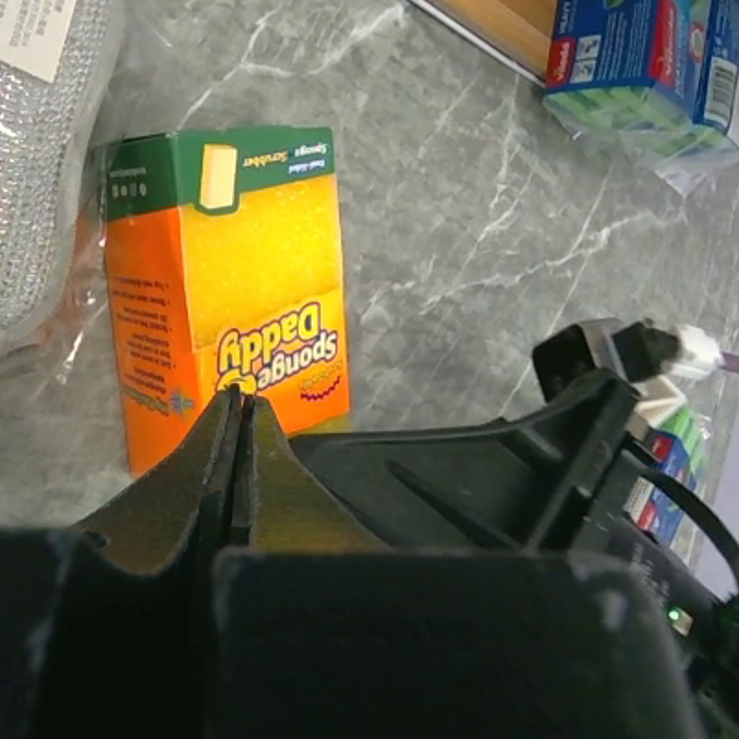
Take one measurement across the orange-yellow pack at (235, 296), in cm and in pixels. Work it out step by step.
Actual size ≈ 9.3 cm
Edge pixels: (111, 306), (342, 288)
Apparent size = √((342 - 111)² + (306 - 288)²) = 232 px
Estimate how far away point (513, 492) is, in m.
0.24
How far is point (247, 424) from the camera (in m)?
0.12
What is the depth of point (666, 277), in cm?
62.0
